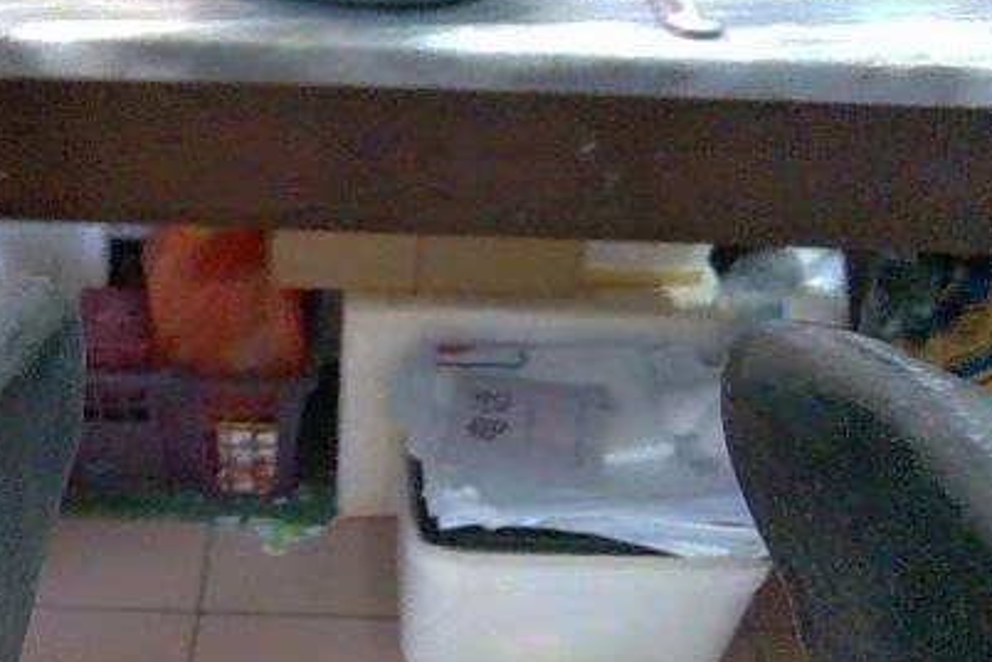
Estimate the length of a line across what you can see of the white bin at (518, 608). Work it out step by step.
Real size ≈ 30.0 cm
Edge pixels: (401, 587), (726, 645)
Size in pixels = √((726 − 401)² + (645 − 587)²) = 330 px
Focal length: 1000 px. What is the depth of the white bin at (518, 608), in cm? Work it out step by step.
Depth = focal length × real size / size in pixels = 1000 × 30.0 / 330 = 90.9 cm
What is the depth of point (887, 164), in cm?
39.9
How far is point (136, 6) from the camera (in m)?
0.381
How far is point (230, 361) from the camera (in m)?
1.037
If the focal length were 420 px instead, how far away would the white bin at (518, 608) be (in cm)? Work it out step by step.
Depth = focal length × real size / size in pixels = 420 × 30.0 / 330 = 38.2 cm
